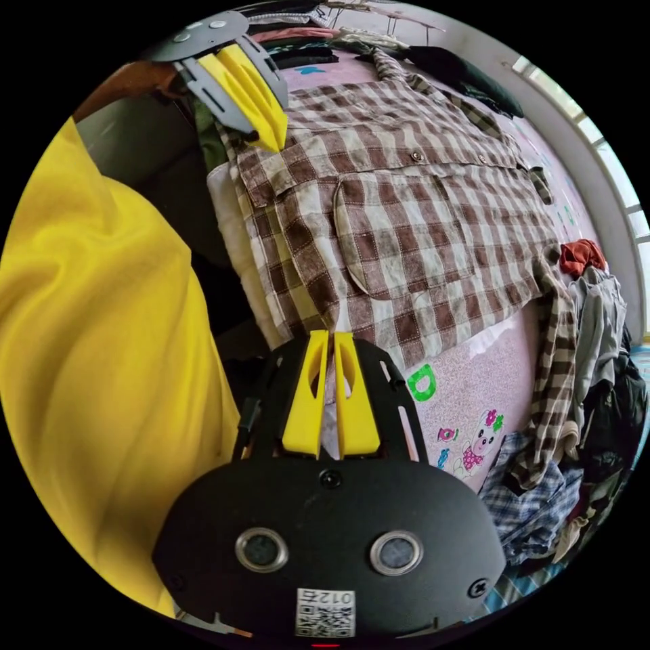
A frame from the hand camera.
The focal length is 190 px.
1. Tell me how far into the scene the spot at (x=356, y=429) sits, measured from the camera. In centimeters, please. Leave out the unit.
6.3
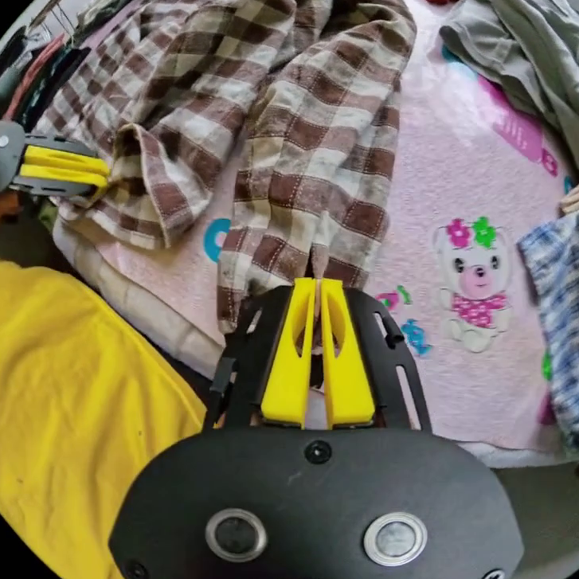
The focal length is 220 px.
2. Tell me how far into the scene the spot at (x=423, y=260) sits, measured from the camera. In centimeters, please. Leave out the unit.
18.5
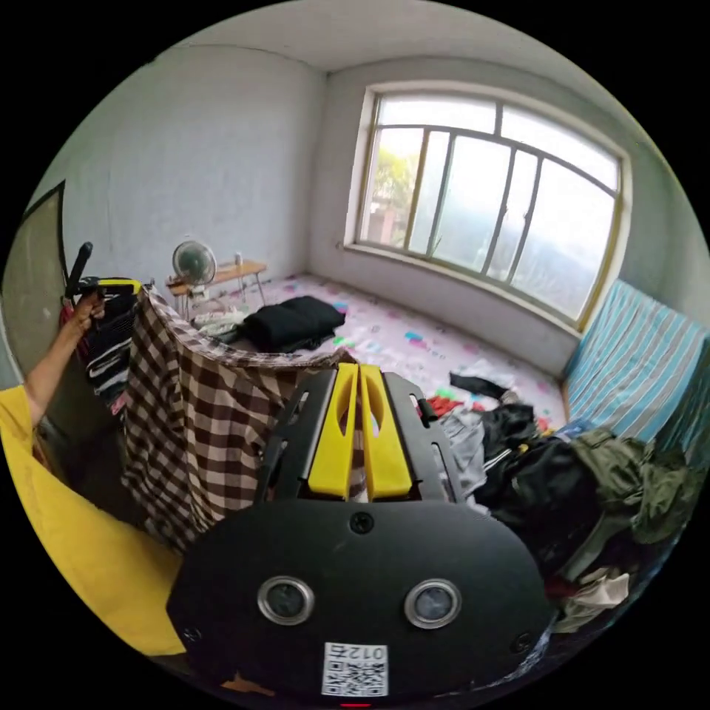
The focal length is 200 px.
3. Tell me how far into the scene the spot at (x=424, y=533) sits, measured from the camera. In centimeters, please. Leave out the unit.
4.0
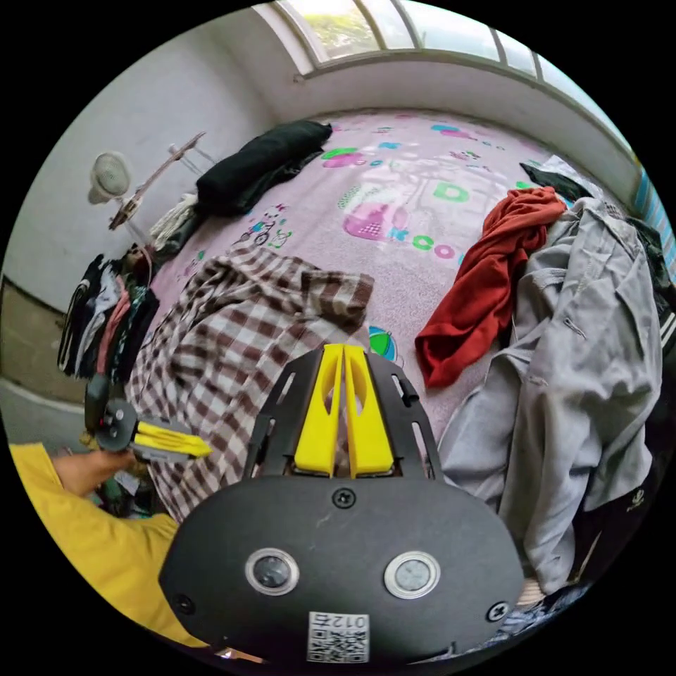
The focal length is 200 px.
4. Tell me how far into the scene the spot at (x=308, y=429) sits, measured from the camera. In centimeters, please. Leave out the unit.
6.8
